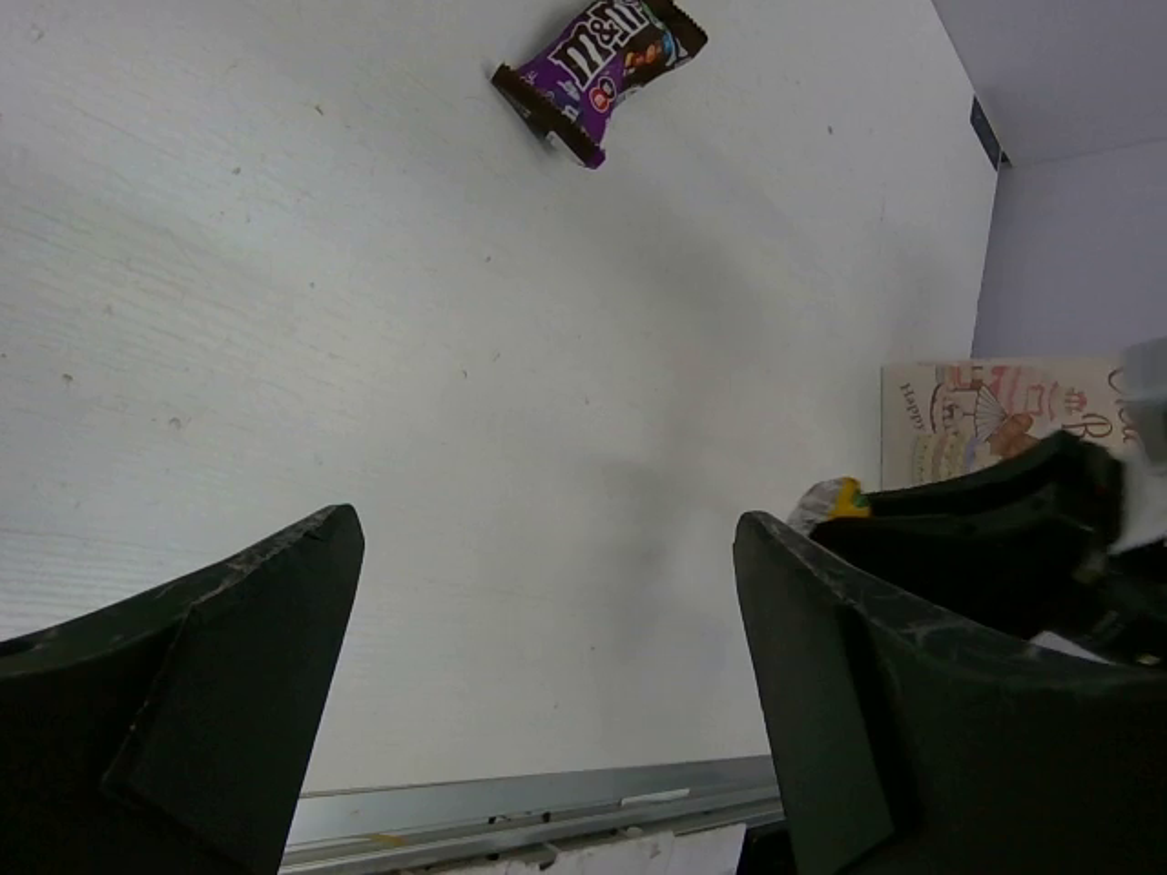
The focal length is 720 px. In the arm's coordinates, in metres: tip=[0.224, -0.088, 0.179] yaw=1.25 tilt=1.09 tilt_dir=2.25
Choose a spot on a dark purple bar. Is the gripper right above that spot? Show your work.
Dark purple bar: at (600, 51)
Going straight down, the gripper lands at: (236, 476)
Offset right in the picture ≈ 0.156 m
Offset up in the picture ≈ 0.197 m
Picture right, in the arm's axes = (cos(yaw), sin(yaw)) = (cos(1.25), sin(1.25)) = (0.315, 0.949)
Picture up, in the arm's axes = (-sin(yaw), cos(yaw)) = (-0.949, 0.315)
Move = offset right · picture right + offset up · picture up = 0.156 · (0.315, 0.949) + 0.197 · (-0.949, 0.315) = (-0.138, 0.210) m
New position = tip + move = (0.224, -0.088) + (-0.138, 0.210) = (0.086, 0.122) m
Distance to move = √((-0.138)² + 0.210²) = 0.251 m
Lined up (within 0.02 m)? 0.251 ≥ 0.02, so no
